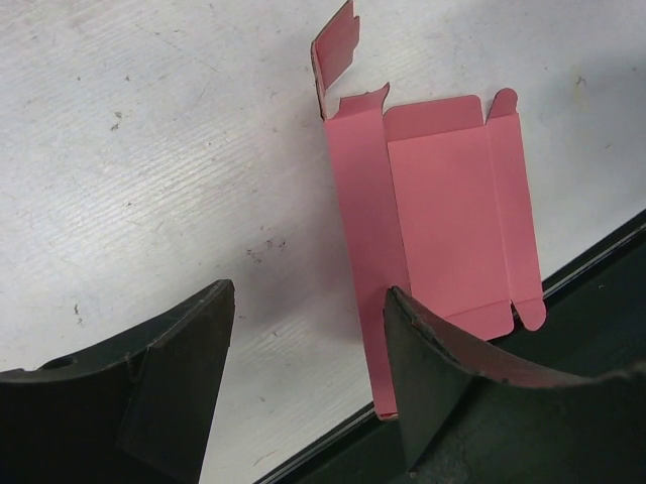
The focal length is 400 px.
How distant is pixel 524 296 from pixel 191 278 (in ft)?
0.698

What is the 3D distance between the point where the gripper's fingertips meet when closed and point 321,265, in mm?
86

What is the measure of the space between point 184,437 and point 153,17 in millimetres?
206

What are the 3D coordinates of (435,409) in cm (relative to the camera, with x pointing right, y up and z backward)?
(2.4, -3.4, -8.1)

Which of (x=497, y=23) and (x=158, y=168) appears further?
(x=497, y=23)

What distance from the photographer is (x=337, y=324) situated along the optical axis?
240 mm

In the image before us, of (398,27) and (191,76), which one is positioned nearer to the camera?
(191,76)

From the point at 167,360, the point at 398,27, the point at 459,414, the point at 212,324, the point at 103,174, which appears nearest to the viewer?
the point at 459,414

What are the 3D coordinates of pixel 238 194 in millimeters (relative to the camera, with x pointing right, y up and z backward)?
(-46, 29, -222)

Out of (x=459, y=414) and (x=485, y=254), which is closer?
(x=459, y=414)

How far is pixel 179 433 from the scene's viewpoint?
96mm

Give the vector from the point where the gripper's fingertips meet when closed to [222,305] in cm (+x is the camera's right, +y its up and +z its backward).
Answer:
(-2.8, -0.3, 1.5)

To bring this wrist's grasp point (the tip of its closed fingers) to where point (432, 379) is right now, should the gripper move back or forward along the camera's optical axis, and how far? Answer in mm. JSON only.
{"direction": "back", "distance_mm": 65}

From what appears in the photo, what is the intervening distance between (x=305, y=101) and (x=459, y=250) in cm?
13.3

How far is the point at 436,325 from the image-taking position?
101 mm

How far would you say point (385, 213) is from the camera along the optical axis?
0.513 ft

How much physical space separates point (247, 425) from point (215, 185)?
0.460 ft

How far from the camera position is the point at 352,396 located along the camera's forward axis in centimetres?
24.6

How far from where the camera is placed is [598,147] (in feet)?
0.897

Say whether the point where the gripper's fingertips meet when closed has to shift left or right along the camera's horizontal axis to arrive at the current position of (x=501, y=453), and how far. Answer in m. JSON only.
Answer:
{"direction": "right", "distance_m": 0.031}

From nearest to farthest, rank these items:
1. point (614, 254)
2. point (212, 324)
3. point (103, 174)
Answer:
point (212, 324) < point (103, 174) < point (614, 254)

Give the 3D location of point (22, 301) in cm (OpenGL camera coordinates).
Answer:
(-15.3, -2.9, -20.1)

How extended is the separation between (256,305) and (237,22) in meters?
0.157

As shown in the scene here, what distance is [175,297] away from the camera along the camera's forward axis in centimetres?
21.8

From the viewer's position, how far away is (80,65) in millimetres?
200

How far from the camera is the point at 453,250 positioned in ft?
0.831

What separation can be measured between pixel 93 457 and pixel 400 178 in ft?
0.691
